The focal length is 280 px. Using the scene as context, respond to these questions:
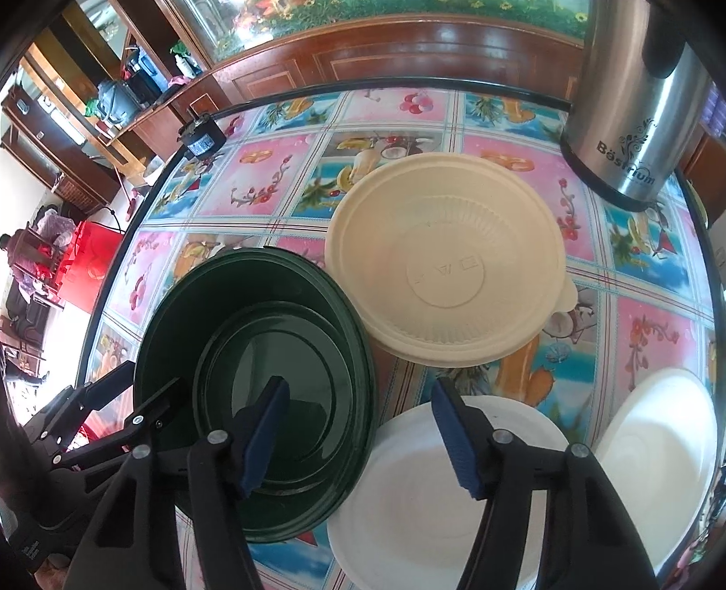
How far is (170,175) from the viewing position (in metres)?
0.365

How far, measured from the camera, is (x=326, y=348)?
0.183 metres

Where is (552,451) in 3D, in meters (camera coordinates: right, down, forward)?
(0.063, 0.051, 0.066)

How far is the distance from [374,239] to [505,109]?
0.804 ft

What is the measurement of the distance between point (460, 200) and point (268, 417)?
0.185m

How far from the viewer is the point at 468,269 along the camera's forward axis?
0.187 meters

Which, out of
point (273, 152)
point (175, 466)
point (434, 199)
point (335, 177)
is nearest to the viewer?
point (175, 466)

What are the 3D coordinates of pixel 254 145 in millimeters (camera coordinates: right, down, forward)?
(-143, -200, 316)

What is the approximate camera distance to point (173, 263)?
0.268m

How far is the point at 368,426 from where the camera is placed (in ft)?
0.351

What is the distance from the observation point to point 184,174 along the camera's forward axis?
0.348m

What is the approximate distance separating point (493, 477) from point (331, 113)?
37.8 centimetres

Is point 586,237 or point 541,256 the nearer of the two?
point 541,256

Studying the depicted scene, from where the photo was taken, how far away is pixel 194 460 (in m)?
0.058

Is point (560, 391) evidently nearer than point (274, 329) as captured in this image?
Yes

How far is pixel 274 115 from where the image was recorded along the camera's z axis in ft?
1.096

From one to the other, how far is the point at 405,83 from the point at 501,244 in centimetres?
27.0
